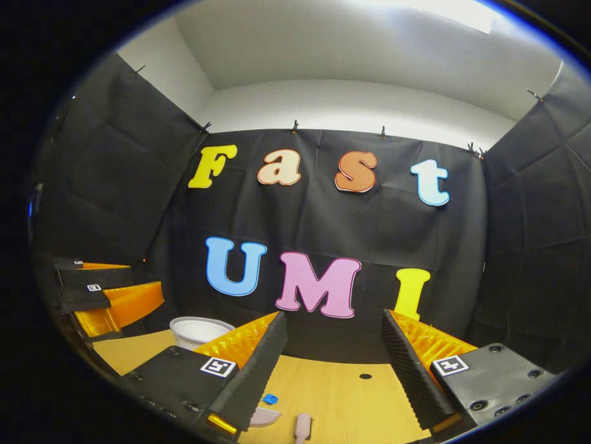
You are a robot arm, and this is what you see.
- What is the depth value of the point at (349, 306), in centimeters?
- Looks like 94.7cm.
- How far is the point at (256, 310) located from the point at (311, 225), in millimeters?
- 586mm or so.
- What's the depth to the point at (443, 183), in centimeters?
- It's about 95.9cm away.
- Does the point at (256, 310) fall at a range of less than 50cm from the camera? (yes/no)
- No.
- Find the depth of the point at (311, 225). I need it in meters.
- About 1.066m from the camera.
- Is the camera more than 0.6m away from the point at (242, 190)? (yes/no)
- Yes.
